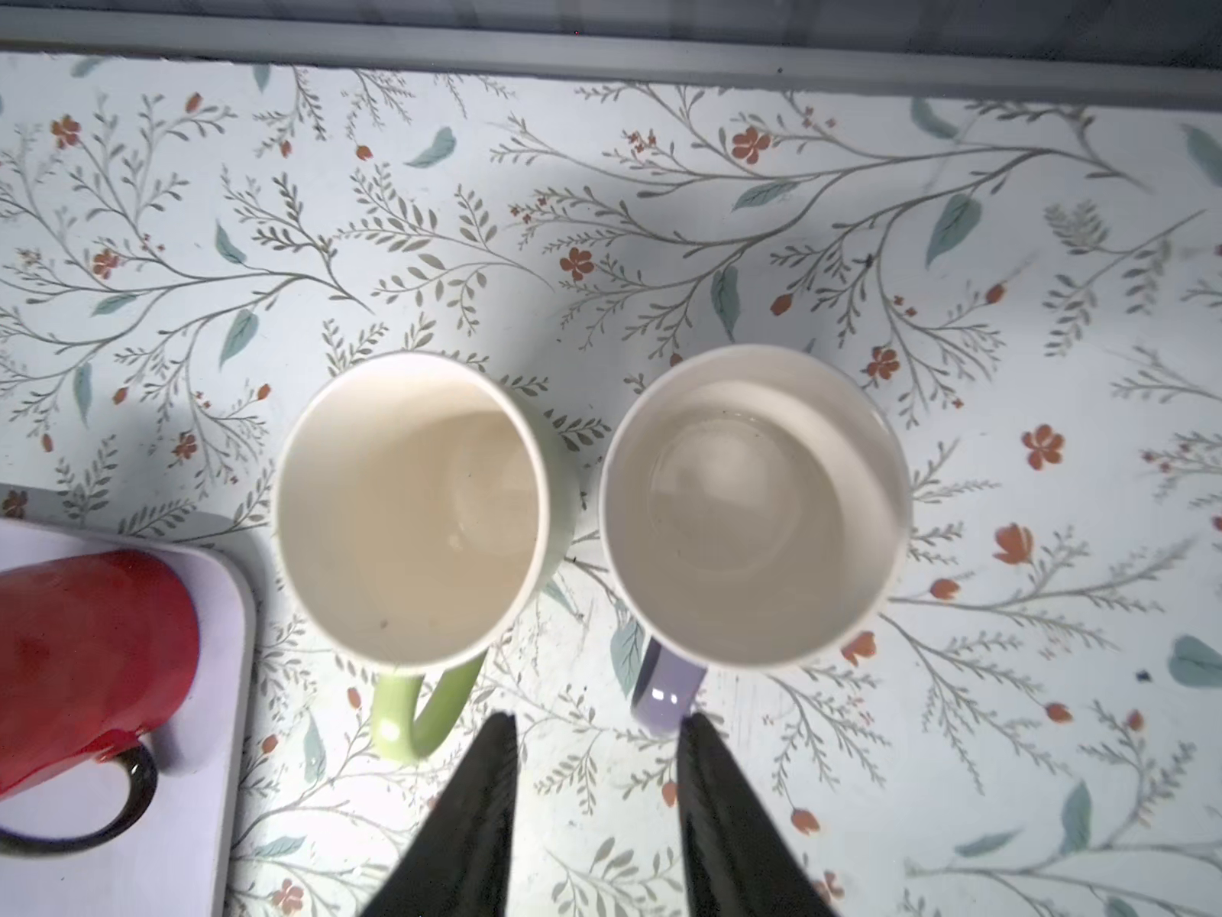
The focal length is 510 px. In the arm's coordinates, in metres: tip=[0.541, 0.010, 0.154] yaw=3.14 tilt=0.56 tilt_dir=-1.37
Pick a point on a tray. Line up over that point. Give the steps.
Tray: at (159, 870)
Going straight down, the gripper lands at: (631, 593)
Offset right in the picture ≈ -0.237 m
Offset up in the picture ≈ -0.131 m
Picture right, in the arm's axes = (cos(yaw), sin(yaw)) = (cos(3.14), sin(3.14)) = (-1.000, 0.002)
Picture up, in the arm's axes = (-sin(yaw), cos(yaw)) = (-0.002, -1.000)
Move = offset right * picture right + offset up * picture up = -0.237 * (-1.000, 0.002) + (-0.131) * (-0.002, -1.000) = (0.237, 0.131) m
New position = tip + move = (0.541, 0.010) + (0.237, 0.131) = (0.778, 0.141) m
Length of the move = sqrt(0.237^2 + 0.131^2) = 0.271 m
Lined up to begin with (within 0.02 m)? 0.271 >= 0.02, so no
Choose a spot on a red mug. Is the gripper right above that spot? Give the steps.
Red mug: at (46, 657)
Going straight down, the gripper lands at: (631, 593)
Offset right in the picture ≈ -0.222 m
Offset up in the picture ≈ -0.015 m
Picture right, in the arm's axes = (cos(yaw), sin(yaw)) = (cos(3.14), sin(3.14)) = (-1.000, 0.002)
Picture up, in the arm's axes = (-sin(yaw), cos(yaw)) = (-0.002, -1.000)
Move = offset right * picture right + offset up * picture up = -0.222 * (-1.000, 0.002) + (-0.015) * (-0.002, -1.000) = (0.222, 0.015) m
New position = tip + move = (0.541, 0.010) + (0.222, 0.015) = (0.763, 0.025) m
Length of the move = sqrt(0.222^2 + 0.015^2) = 0.223 m
Lined up (within 0.02 m)? 0.223 >= 0.02, so no
